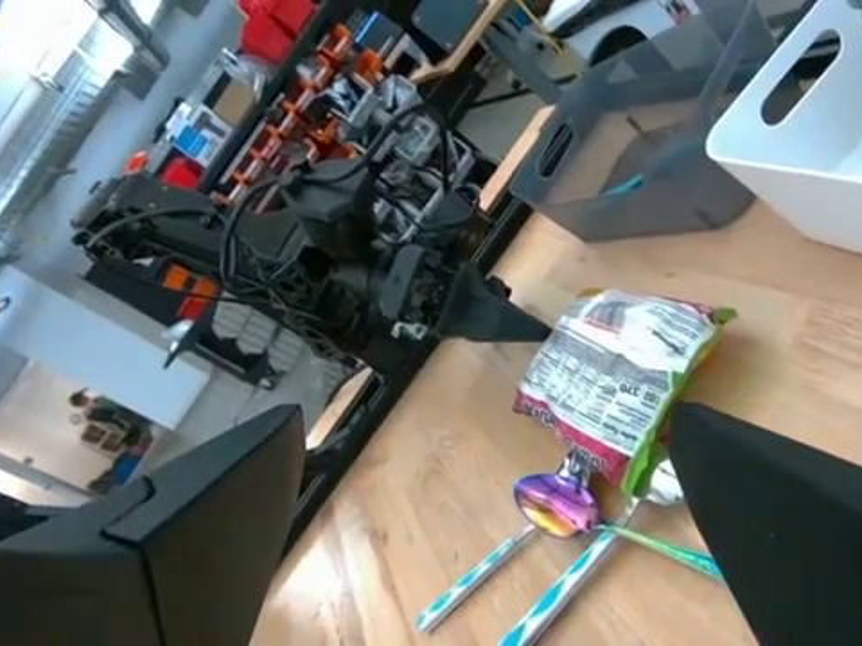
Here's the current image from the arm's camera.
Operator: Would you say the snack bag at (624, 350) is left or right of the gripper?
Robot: right
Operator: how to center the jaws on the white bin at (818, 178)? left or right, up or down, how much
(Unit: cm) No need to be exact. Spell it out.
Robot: right: sixteen centimetres and up: three centimetres
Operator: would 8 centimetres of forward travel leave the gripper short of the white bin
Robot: yes
